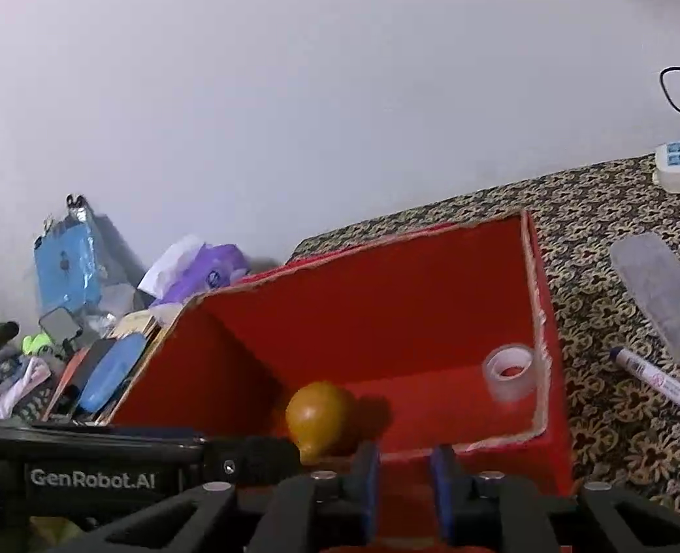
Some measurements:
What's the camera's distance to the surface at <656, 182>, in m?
0.500 m

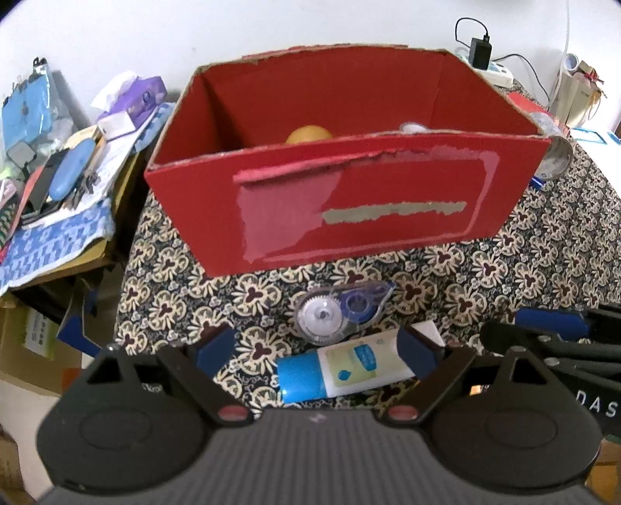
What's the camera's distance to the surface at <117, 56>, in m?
0.431 m

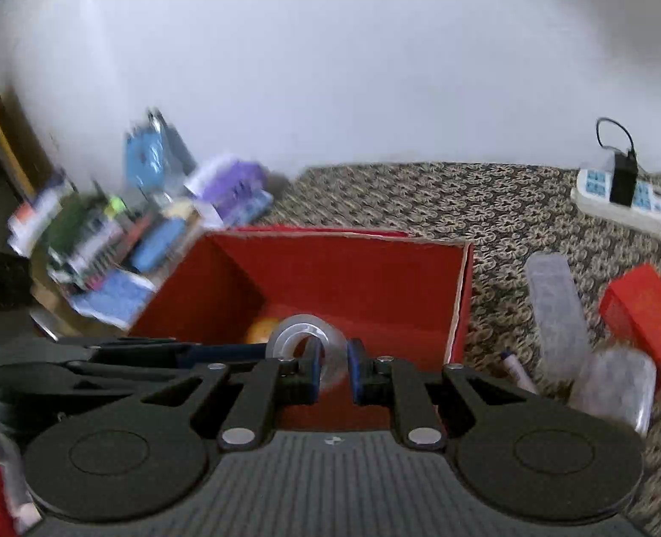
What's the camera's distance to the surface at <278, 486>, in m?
0.041 m

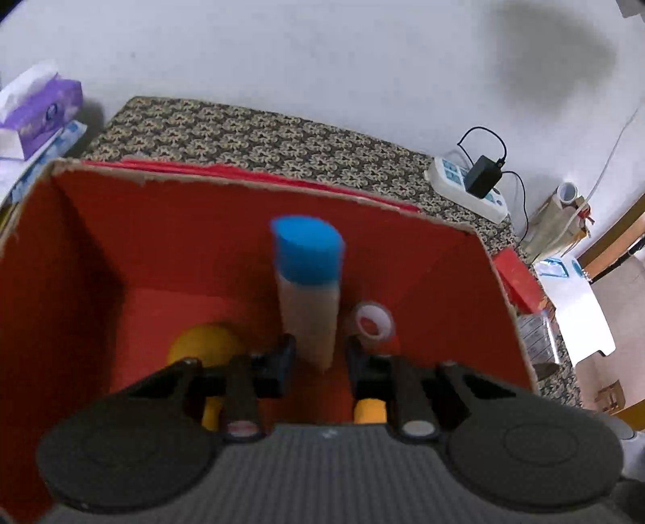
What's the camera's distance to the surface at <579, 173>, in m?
0.659 m

